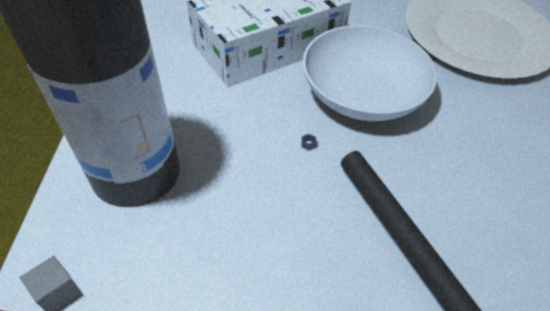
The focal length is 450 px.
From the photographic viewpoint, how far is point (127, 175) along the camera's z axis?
1.328 feet

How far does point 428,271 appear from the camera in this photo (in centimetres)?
38.0

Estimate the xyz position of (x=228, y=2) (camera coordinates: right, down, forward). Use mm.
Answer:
(-55, -183, 555)

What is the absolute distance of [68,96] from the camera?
1.091ft

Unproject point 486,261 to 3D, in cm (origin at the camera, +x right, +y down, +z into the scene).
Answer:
(20.0, 10.0, 41.0)

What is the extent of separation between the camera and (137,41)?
0.331 m

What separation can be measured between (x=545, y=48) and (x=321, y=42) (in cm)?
31.7

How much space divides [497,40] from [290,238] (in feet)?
1.432

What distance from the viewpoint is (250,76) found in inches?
22.15

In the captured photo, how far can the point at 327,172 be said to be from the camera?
0.475m

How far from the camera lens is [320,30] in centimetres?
57.4

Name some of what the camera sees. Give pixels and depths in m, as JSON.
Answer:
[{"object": "plate", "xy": [483, 31], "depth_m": 0.640}, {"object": "bowl", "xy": [368, 72], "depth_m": 0.575}, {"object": "cube", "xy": [50, 285], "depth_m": 0.361}]

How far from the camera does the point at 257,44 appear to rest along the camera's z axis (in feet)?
1.750
